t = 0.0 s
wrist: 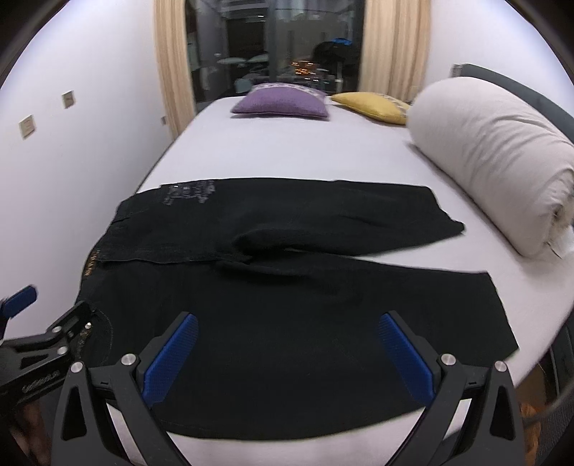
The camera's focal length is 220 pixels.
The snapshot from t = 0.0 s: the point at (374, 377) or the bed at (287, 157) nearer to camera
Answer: That's the point at (374, 377).
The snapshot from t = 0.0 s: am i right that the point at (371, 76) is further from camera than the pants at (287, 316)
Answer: Yes
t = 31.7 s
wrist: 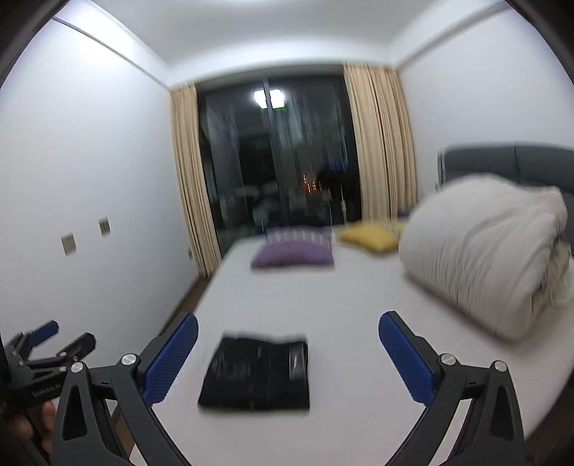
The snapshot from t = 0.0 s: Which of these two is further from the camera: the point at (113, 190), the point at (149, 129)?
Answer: That's the point at (149, 129).
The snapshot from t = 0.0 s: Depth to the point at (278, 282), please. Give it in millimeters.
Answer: Looks like 260 millimeters.
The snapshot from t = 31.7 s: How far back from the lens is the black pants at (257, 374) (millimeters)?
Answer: Roughly 468 millimeters from the viewpoint.
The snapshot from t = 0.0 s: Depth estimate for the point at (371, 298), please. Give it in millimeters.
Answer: It's 252 millimeters away.
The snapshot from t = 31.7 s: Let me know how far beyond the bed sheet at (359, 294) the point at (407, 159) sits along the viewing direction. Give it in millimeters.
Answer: Roughly 2166 millimeters farther from the camera.
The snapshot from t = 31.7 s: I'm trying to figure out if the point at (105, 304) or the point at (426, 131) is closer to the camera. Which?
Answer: the point at (105, 304)
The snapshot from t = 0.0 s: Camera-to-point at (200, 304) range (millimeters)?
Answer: The point at (200, 304) sits about 238 millimeters away.
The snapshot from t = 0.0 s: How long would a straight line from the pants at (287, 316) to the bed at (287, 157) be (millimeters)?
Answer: approx 429 millimeters
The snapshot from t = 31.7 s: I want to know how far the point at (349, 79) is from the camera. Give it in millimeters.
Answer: Roughly 2445 millimeters.
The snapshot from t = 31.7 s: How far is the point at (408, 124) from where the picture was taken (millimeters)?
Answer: Maybe 2805 millimeters.
